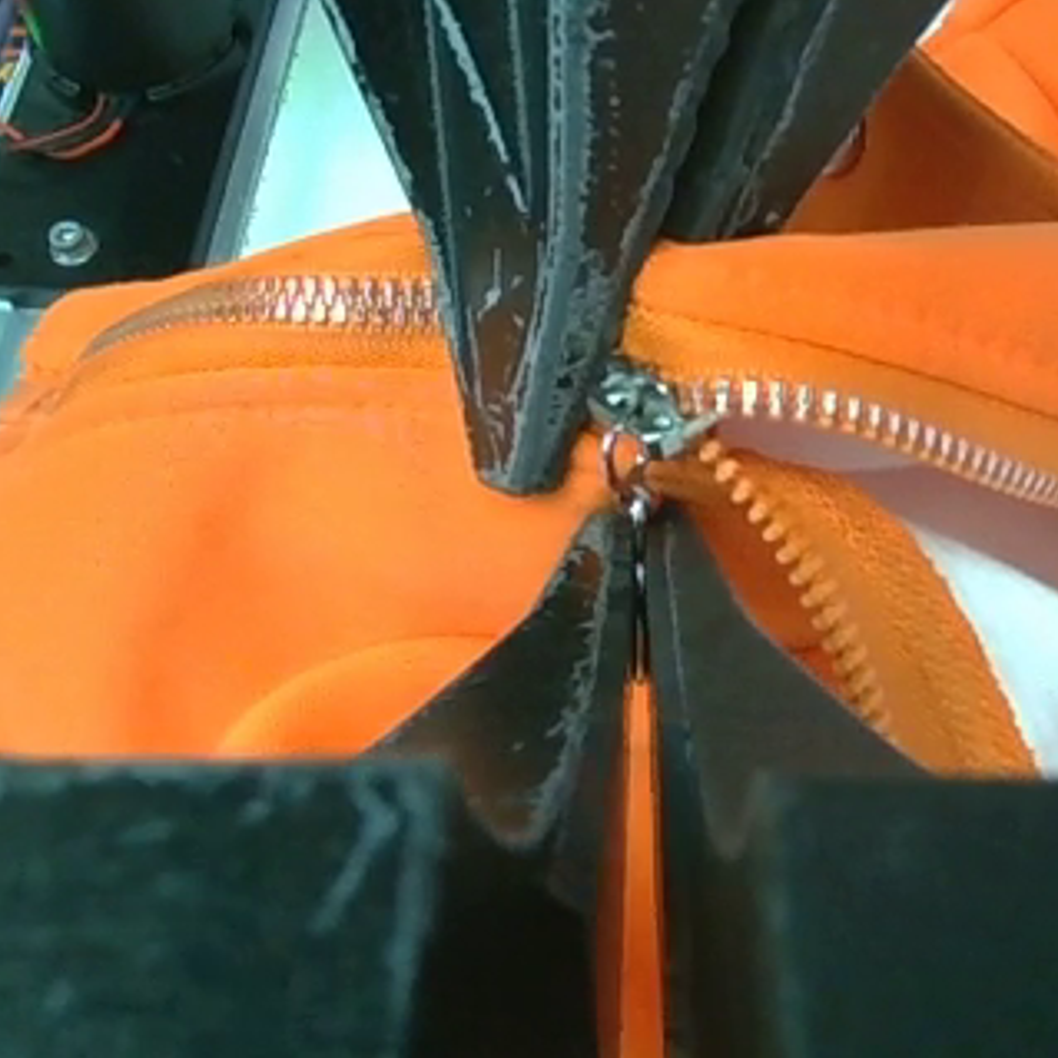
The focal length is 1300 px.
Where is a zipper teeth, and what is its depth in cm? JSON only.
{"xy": [800, 565], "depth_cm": 12.9}
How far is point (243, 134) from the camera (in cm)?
40.8
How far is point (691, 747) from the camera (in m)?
0.08
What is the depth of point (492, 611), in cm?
16.6
